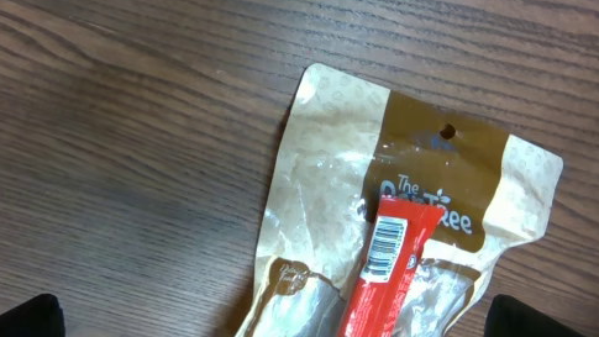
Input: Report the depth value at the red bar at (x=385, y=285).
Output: 20.0 cm.
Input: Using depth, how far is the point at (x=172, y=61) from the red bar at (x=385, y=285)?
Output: 15.0 cm.
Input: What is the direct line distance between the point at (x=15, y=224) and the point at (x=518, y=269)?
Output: 28.9 cm.
